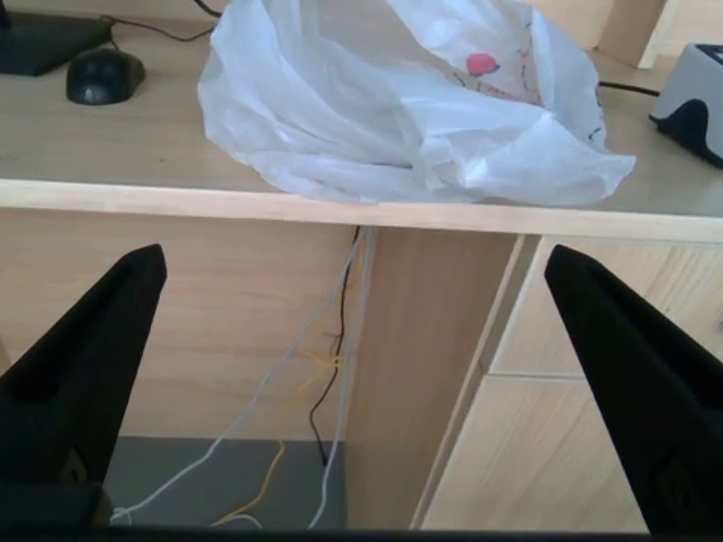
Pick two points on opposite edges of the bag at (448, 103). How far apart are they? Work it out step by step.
Real span ≈ 27.9 cm
Endpoints: (199, 103), (598, 103)
Apparent span = 598 − 199 = 399 px
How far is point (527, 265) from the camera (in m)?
0.337
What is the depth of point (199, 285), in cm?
91.8
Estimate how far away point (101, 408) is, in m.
0.091
